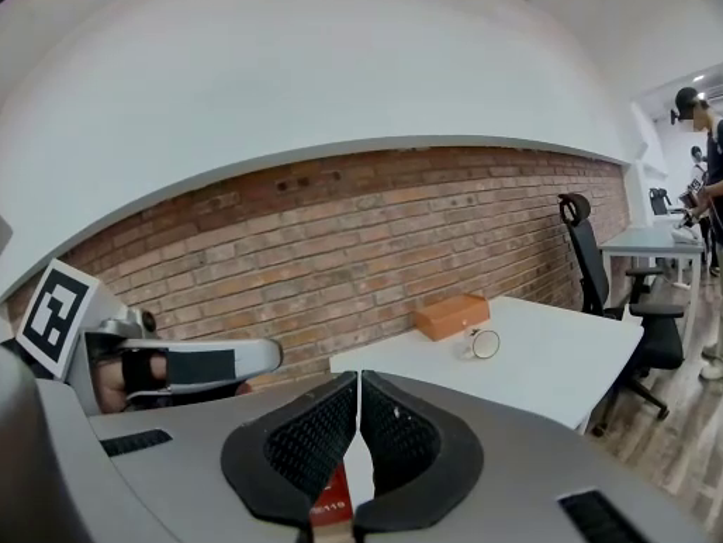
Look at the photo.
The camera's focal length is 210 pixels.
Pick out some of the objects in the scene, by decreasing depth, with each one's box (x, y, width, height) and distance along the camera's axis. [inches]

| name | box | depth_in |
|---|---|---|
| orange cardboard box | [414, 294, 76, 46] | 26.0 |
| tape roll | [471, 329, 30, 30] | 19.5 |

